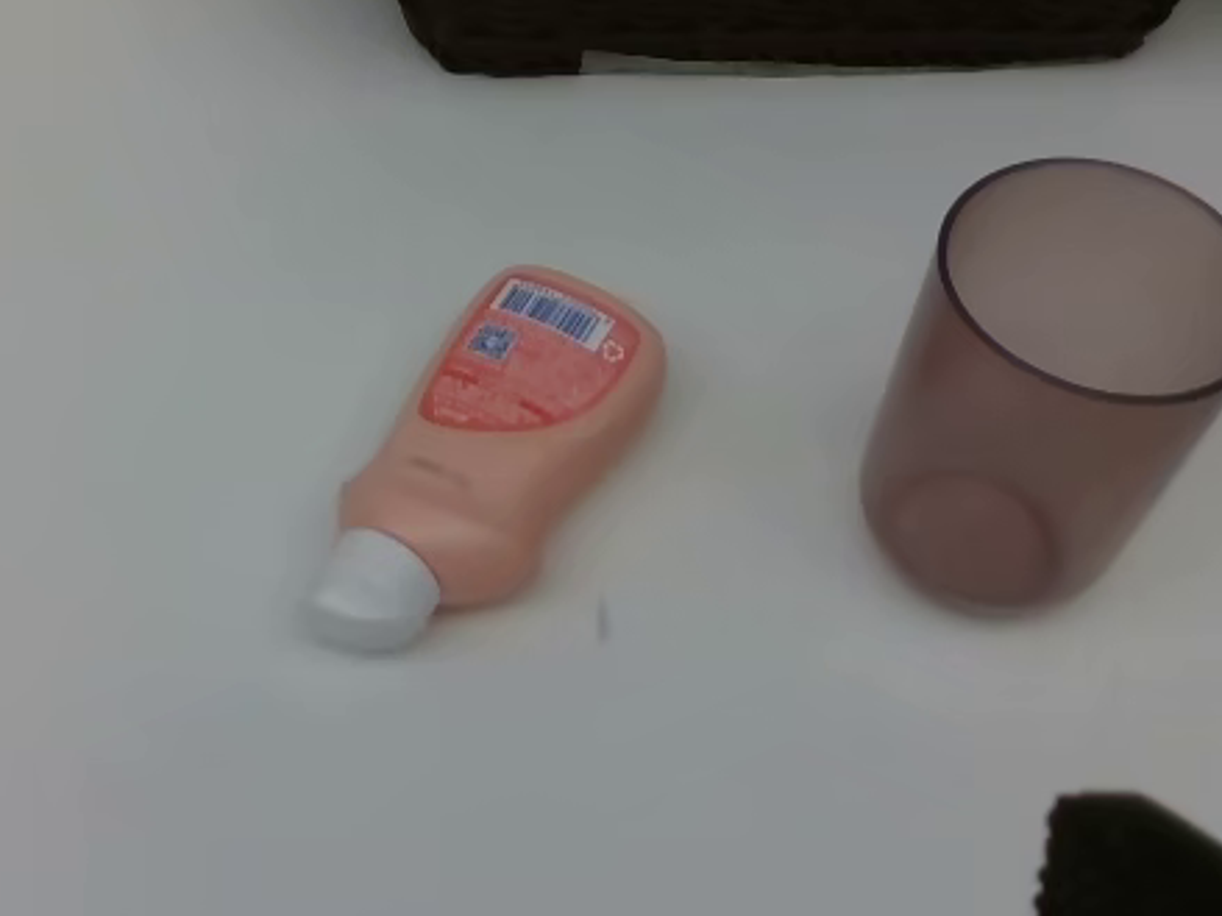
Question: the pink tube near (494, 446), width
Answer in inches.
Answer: 1.9 in

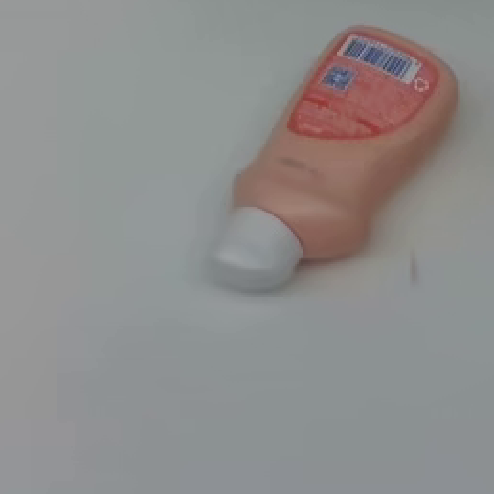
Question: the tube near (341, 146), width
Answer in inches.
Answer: 1.9 in

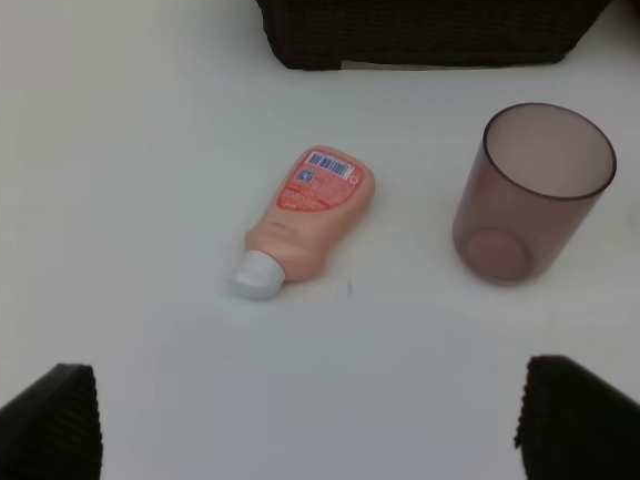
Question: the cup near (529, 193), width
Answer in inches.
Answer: 2.7 in

